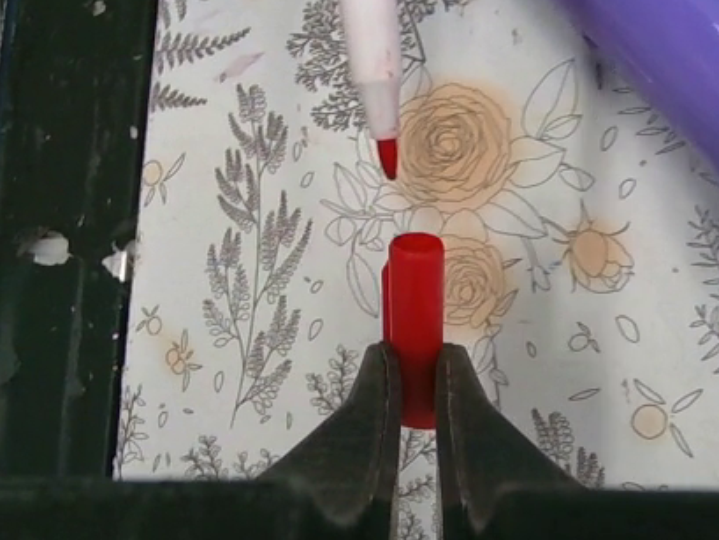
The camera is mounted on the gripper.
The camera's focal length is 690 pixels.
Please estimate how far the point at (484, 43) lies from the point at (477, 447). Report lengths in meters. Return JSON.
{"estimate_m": 0.152}
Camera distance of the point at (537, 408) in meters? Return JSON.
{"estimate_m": 0.191}
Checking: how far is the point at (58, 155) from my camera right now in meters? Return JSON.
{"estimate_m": 0.262}
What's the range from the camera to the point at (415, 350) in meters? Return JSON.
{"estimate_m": 0.137}
